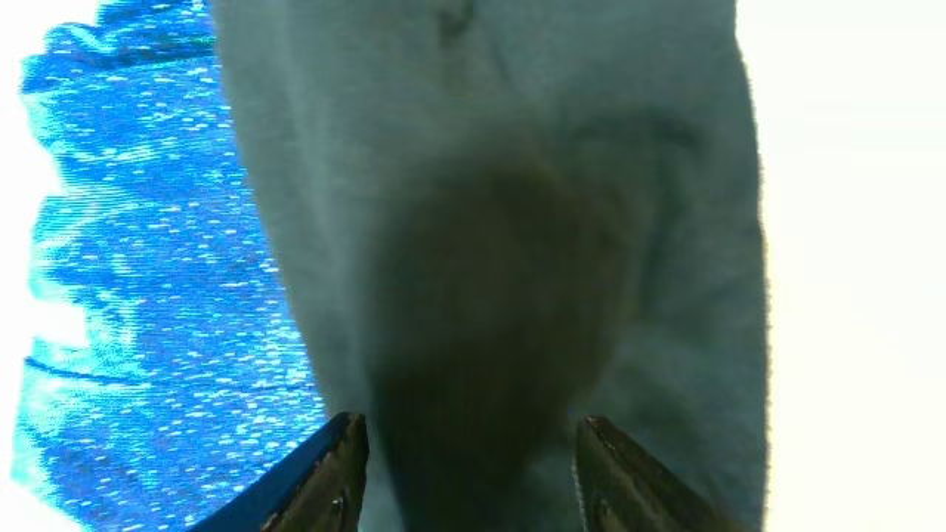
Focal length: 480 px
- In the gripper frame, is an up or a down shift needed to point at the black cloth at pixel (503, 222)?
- Up.
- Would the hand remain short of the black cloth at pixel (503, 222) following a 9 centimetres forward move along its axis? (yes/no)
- No.
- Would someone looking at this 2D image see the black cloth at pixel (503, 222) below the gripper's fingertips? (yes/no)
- No.
